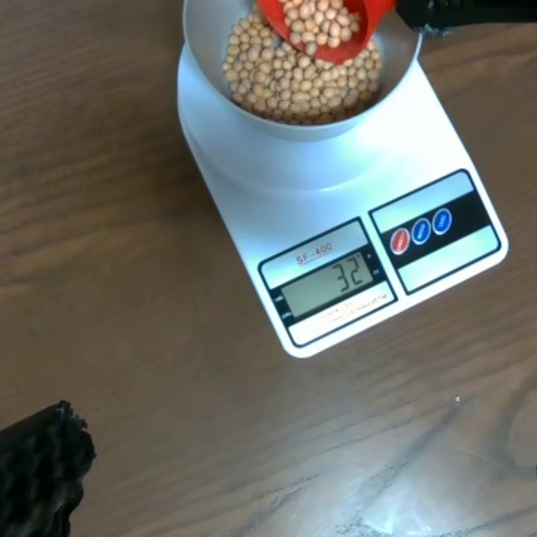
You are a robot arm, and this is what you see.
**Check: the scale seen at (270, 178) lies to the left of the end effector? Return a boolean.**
true

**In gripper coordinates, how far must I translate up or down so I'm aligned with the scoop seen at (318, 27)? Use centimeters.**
It's 7.4 cm up.

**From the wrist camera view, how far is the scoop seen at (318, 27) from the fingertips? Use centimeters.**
21.4 cm.

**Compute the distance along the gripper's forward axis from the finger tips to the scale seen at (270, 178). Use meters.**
About 0.199 m along the axis.

